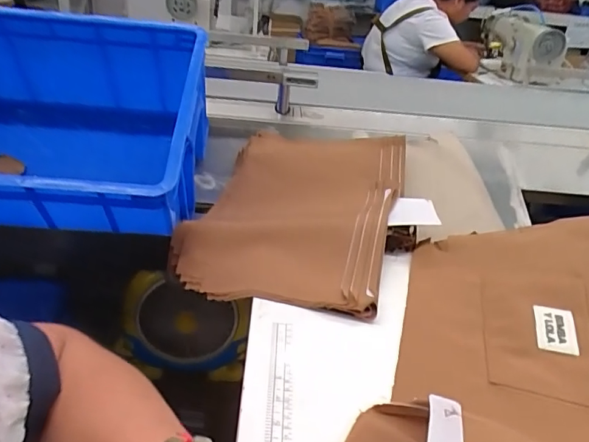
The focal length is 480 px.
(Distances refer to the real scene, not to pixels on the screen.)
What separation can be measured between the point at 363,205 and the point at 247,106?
388 millimetres

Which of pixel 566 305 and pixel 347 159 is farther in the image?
pixel 347 159

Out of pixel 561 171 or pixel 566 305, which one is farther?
pixel 561 171

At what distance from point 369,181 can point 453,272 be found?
0.795 feet

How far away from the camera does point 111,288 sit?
0.834 meters

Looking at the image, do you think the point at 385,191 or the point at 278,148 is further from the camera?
the point at 278,148

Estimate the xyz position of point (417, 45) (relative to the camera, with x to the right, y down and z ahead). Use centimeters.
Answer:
(50.1, -71.4, 193.5)

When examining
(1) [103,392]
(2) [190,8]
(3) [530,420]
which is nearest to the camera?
(1) [103,392]

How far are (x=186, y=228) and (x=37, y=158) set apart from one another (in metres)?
0.365

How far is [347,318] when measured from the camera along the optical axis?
53.0 cm

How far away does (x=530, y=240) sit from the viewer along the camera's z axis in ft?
2.078

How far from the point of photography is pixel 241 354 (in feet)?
2.996

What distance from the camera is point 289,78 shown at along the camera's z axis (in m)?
0.914

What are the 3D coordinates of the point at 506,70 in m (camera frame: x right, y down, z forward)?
(0.829, -0.588, 1.858)

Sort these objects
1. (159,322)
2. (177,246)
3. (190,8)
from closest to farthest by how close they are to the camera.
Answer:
(177,246), (159,322), (190,8)

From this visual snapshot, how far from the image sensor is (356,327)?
0.526 meters

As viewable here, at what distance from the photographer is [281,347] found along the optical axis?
1.626 feet

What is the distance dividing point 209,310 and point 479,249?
479 mm

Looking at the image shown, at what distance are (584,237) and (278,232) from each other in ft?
1.306

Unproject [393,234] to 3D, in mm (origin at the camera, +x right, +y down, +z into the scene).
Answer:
(132, 18, 637)

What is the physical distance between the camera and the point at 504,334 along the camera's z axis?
52.1cm

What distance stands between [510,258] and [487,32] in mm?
1713

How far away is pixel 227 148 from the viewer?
36.19 inches
